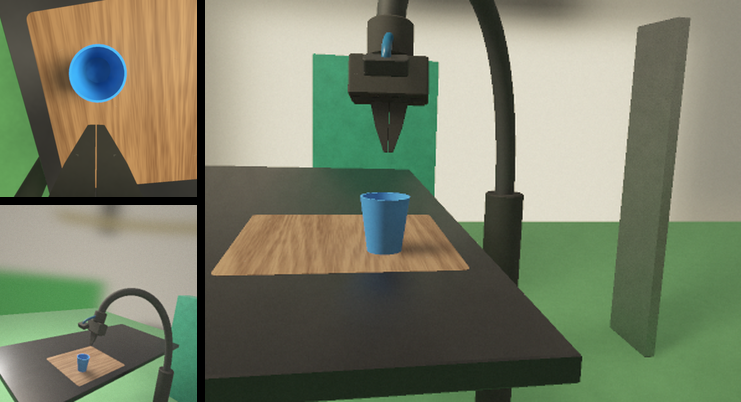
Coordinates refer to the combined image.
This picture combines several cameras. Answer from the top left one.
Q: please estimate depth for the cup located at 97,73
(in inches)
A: About 9.8 in from the camera.
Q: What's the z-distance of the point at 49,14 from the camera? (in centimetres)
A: Somewhere near 22.7 cm.
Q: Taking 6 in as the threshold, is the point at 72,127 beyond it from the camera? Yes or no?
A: yes
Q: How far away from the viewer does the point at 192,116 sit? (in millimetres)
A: Close to 276 mm.
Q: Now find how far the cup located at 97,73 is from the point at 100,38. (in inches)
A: Roughly 2.3 in.
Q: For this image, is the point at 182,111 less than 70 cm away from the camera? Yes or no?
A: yes
